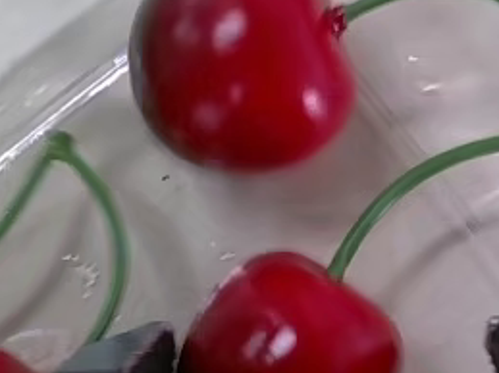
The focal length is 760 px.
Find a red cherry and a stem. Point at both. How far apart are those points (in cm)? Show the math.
Red cherry: at (241, 75), depth ≈ 9.8 cm
Stem: at (58, 152), depth ≈ 12.3 cm
Difference across the image ≈ 3.1 cm
Depth difference = 12.3 − 9.8 = 2.5 cm
Straight-line distance = √(difference across the image² + depth difference²) = √(3.1² + 2.5²) = 4.0 cm
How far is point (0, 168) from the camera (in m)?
0.123
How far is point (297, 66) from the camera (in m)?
0.099
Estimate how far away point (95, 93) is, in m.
0.122
